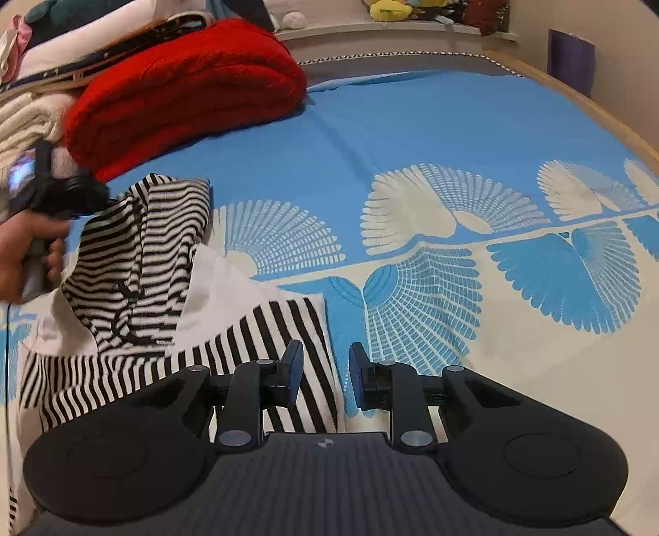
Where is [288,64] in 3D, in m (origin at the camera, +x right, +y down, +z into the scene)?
(-0.080, -0.450, 0.541)

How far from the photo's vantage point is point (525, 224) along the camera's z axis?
0.344 meters

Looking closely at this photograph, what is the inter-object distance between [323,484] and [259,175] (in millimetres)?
499

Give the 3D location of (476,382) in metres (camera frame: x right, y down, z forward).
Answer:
(0.044, 0.031, 0.078)

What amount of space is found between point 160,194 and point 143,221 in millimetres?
50

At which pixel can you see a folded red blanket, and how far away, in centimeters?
(185, 90), 50.1 centimeters

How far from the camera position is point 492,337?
260mm

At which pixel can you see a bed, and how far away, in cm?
(433, 136), 50.0 cm

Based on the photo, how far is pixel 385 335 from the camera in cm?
28.3

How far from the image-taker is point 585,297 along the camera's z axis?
0.264m

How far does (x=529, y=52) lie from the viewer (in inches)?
32.36

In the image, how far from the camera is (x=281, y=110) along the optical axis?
61.6 centimetres

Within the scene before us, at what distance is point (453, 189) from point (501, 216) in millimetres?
81

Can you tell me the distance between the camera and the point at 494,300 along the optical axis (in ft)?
0.935

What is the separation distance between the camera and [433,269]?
315 mm

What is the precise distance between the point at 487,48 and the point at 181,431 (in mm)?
1484

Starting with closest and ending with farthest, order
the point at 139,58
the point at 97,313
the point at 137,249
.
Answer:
the point at 97,313
the point at 137,249
the point at 139,58

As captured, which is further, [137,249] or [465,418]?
[137,249]

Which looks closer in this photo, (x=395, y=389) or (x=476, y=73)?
(x=395, y=389)
